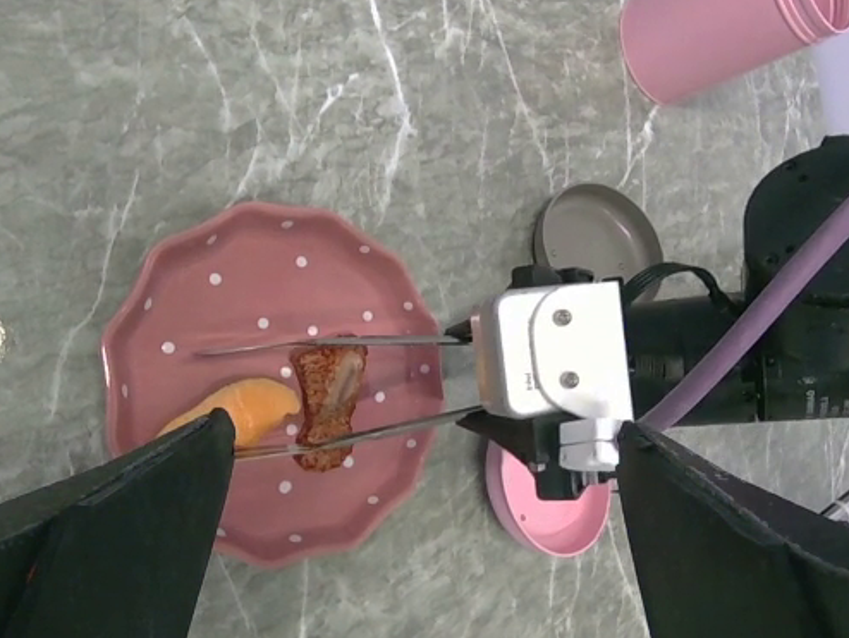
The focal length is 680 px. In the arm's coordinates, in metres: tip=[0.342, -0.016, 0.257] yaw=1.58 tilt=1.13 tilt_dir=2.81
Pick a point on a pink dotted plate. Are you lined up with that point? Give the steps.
Pink dotted plate: pixel (267, 272)
Where the gripper would land if it went straight down: (164, 437)
Gap right in the picture ≈ 0.046 m
Gap up in the picture ≈ 0.093 m
Picture right, in the arm's axes = (cos(yaw), sin(yaw)) = (cos(1.58), sin(1.58)) = (-0.009, 1.000)
Picture up, in the arm's axes = (-sin(yaw), cos(yaw)) = (-1.000, -0.009)
Move = gap right · picture right + gap up · picture up = 0.046 · (-0.009, 1.000) + 0.093 · (-1.000, -0.009) = (-0.093, 0.045) m
Target = tip + move = (0.342, -0.016) + (-0.093, 0.045) = (0.249, 0.029) m
Distance to move = √((-0.093)² + 0.045²) = 0.103 m
Lined up (within 0.02 m)? 0.103 ≥ 0.02, so no
